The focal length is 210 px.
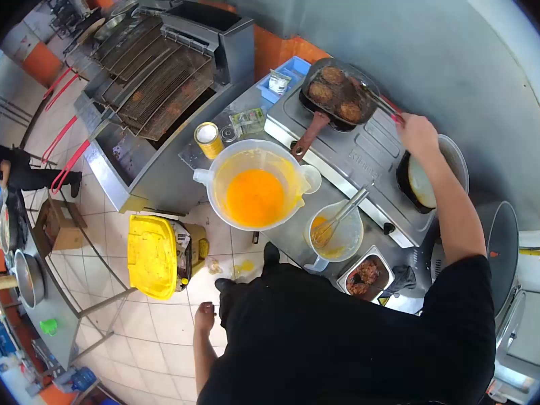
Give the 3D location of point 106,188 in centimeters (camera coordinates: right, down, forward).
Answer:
(-64.7, -6.2, 63.4)

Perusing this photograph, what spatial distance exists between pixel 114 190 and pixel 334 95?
85.6 cm

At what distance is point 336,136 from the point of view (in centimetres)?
61.8

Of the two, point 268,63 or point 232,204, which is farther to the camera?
point 268,63

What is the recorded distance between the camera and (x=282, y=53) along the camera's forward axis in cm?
83.2

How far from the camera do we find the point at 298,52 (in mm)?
840

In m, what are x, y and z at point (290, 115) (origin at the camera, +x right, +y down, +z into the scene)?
(0.064, -0.281, 0.622)

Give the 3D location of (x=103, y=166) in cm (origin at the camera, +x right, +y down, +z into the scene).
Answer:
(-68.8, -15.8, 64.4)

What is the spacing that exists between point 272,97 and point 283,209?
16.32 inches

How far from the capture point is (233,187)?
2.053ft

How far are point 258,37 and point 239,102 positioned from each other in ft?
1.52

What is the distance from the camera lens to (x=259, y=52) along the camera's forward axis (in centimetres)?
89.8

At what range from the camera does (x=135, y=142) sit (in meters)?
0.73

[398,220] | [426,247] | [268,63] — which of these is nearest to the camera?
[398,220]

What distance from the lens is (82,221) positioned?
1498 millimetres

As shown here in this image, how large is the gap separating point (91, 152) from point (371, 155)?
44.95 inches

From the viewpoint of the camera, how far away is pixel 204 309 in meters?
0.62

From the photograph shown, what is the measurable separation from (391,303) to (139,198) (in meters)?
1.11

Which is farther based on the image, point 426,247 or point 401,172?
point 426,247

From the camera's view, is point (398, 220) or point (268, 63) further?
point (268, 63)

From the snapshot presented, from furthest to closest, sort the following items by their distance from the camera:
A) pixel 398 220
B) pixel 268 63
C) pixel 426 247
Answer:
pixel 268 63 > pixel 426 247 > pixel 398 220

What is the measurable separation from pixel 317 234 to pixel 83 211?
226.1 centimetres

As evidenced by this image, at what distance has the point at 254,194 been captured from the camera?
24.51 inches
